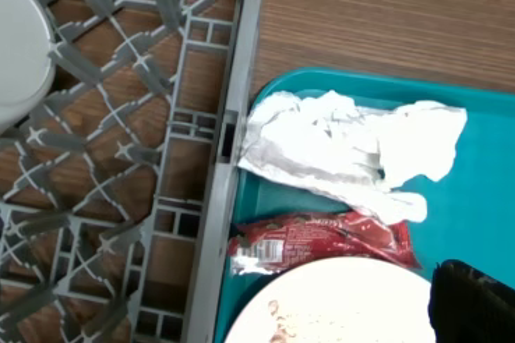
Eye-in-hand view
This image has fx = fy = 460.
Q: is the plate at column 341, row 311 sitting to the right of the fingers? Yes or no?
A: Yes
Q: Would the red wrapper be too far away for the gripper fingertips to reach if they can move at most 16 cm in a straight line? Yes or no?
A: Yes
Q: Which way, up or down in the image, would the plate at column 341, row 311 have to slide to end up at the red wrapper?
A: up
